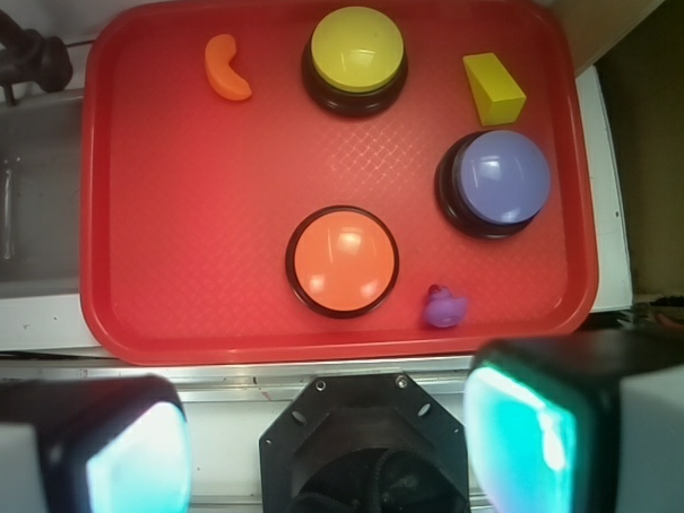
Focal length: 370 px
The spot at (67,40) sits 317 millimetres from the camera.
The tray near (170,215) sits 300 millimetres from the camera.
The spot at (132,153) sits 304 millimetres from the camera.
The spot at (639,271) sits 309 millimetres from the camera.
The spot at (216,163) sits 305 millimetres from the camera.
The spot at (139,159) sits 303 millimetres from the camera.
